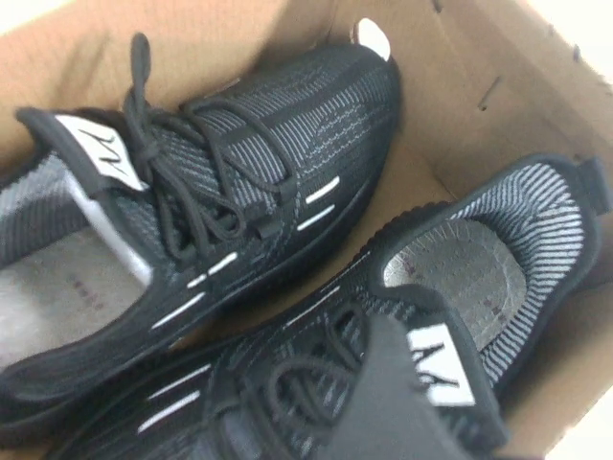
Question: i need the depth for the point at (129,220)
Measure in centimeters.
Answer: 18.6 cm from the camera.

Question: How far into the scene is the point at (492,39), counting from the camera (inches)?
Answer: The camera is 9.2 in from the point at (492,39).

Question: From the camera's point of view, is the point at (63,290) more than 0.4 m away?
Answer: nope

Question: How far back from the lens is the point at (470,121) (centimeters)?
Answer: Around 27.3 cm.

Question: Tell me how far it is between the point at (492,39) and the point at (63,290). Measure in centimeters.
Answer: About 21.2 cm, straight-line.

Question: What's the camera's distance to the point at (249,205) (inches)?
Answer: The camera is 9.1 in from the point at (249,205).

